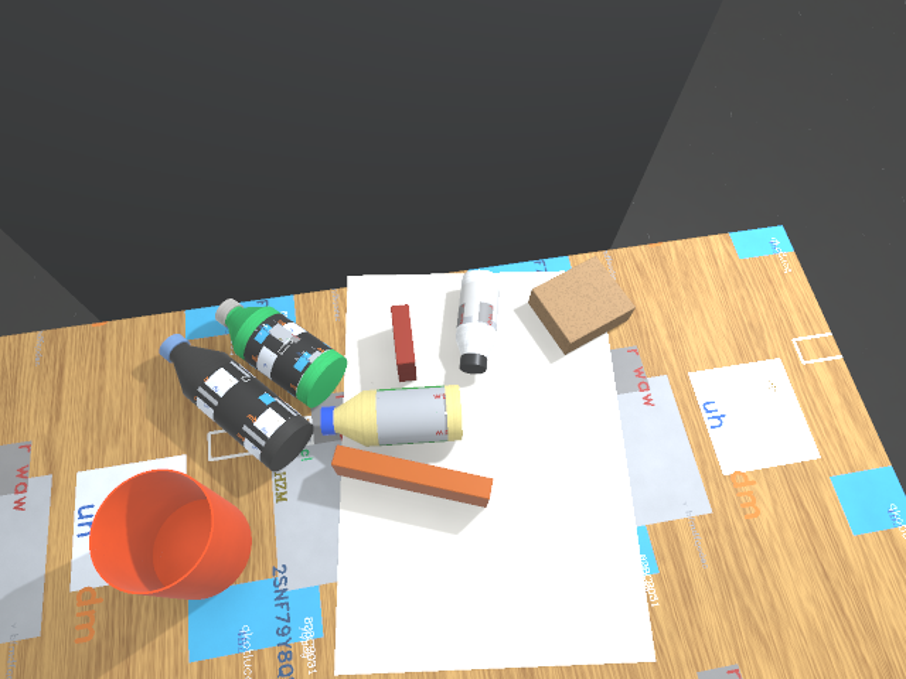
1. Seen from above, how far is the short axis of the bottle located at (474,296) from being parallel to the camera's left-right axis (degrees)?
3 deg
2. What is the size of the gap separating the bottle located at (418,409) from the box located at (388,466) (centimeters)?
1 centimeter
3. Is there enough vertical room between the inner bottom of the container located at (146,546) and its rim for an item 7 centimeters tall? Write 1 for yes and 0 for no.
1
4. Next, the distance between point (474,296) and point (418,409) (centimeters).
15 centimeters
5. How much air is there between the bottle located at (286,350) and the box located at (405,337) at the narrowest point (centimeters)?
5 centimeters
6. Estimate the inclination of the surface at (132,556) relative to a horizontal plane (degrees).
89 deg
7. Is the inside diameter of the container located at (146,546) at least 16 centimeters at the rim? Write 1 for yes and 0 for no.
0
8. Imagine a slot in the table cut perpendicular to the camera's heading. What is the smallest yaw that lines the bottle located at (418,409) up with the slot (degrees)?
4 deg
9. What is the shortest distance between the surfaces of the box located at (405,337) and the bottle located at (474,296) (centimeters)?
5 centimeters
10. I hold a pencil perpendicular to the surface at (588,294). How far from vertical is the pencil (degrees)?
0 deg
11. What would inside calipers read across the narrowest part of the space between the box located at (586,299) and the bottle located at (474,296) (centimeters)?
4 centimeters
